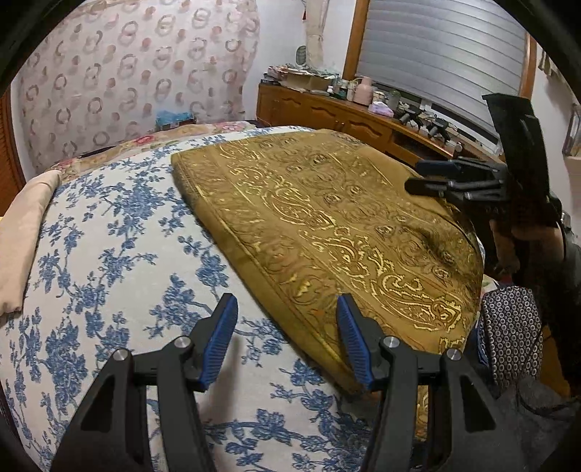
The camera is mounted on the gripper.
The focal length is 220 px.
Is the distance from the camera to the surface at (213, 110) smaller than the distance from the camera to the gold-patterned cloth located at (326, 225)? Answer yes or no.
no
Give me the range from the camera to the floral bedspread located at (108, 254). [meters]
0.155
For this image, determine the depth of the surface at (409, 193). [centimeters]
19.3
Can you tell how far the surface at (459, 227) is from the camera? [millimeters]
213
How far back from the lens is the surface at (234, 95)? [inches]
68.8
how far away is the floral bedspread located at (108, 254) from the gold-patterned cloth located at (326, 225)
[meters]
0.209
